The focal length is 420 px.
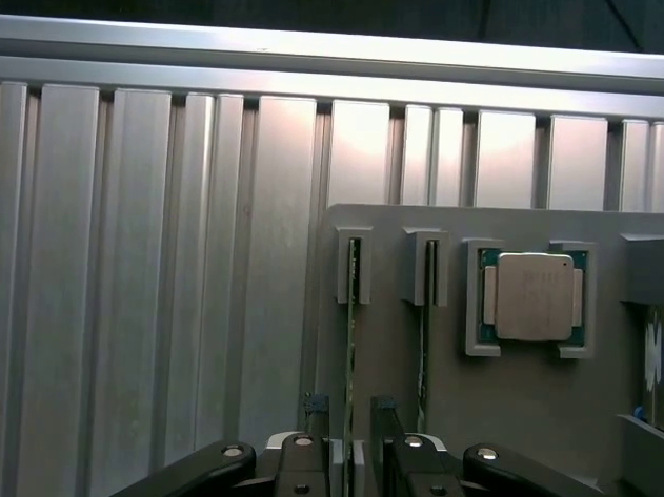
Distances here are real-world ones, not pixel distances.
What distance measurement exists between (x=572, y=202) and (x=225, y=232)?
18.9cm

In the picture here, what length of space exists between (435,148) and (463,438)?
0.155 metres

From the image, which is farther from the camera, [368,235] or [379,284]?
[379,284]

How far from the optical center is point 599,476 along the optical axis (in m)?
0.216

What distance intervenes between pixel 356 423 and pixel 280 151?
14.9cm

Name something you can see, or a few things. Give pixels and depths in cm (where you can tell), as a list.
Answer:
- slatted metal table [153, 269]: 22.2 cm
- ram [351, 311]
- square processor chip [534, 295]: 20.2 cm
- slotted grey holder [365, 268]: 19.5 cm

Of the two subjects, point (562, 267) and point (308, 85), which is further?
point (308, 85)

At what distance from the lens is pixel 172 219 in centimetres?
22.3

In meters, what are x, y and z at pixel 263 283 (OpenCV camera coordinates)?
(-0.037, 0.019, 0.221)

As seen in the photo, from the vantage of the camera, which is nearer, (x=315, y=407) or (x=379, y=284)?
(x=315, y=407)

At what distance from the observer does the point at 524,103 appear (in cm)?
22.6

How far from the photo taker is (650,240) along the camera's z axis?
7.94 inches

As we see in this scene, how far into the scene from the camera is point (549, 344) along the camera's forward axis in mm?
214

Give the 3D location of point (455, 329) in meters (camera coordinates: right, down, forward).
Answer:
(0.064, 0.042, 0.214)

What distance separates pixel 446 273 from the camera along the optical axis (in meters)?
0.194

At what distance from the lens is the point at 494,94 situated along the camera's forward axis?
0.743 ft

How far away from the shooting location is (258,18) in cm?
107.4

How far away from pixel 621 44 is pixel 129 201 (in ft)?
4.443
